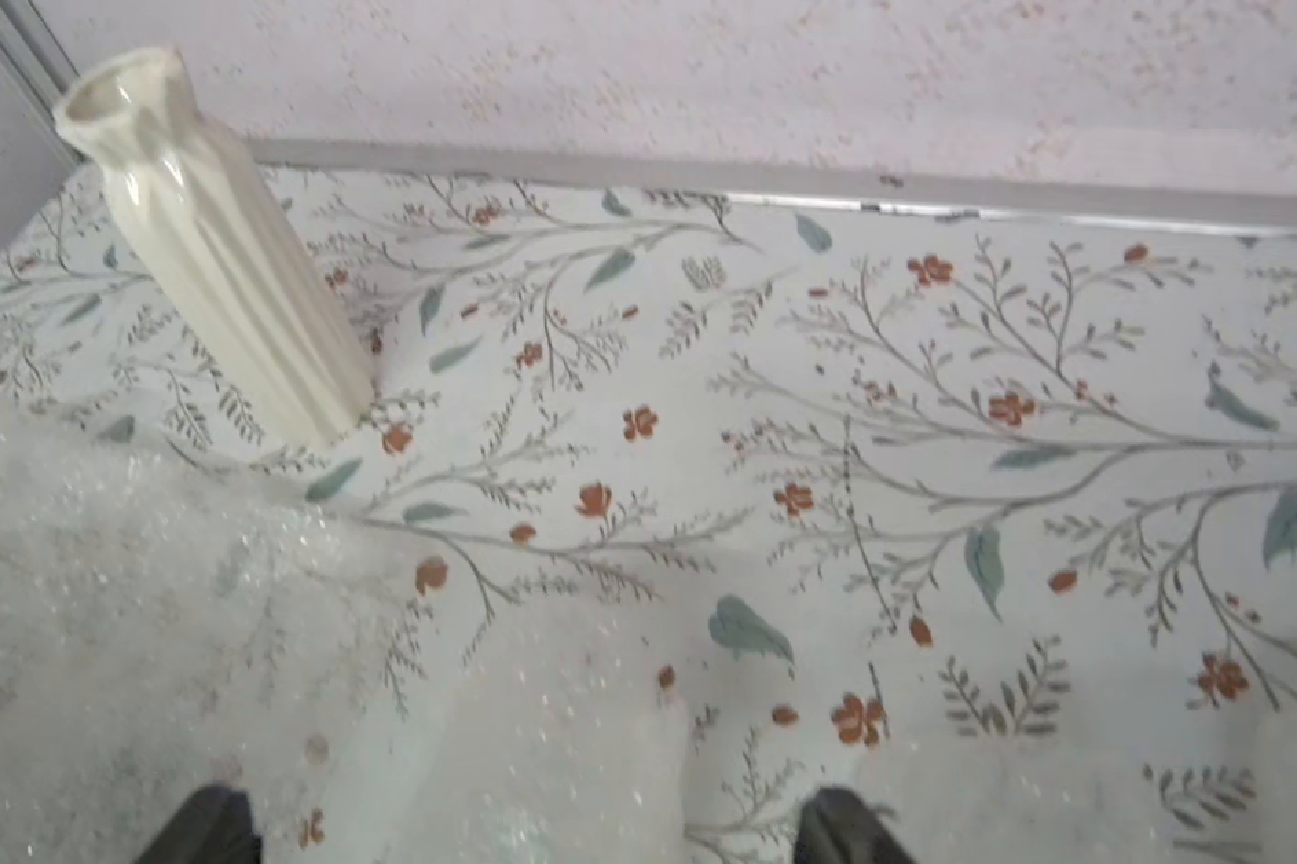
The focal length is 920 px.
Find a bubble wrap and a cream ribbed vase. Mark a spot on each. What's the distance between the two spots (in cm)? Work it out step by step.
Bubble wrap: at (1023, 827), depth ≈ 21.5 cm
Cream ribbed vase: at (190, 196), depth ≈ 35.4 cm
Gap across the image ≈ 28.9 cm
Depth gap = 35.4 - 21.5 = 13.9 cm
Straight-line distance = √(gap across the image² + depth gap²) = √(28.9² + 13.9²) = 32.1 cm
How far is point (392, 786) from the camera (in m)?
0.34
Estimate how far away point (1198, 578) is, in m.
0.30
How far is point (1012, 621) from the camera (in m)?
0.31
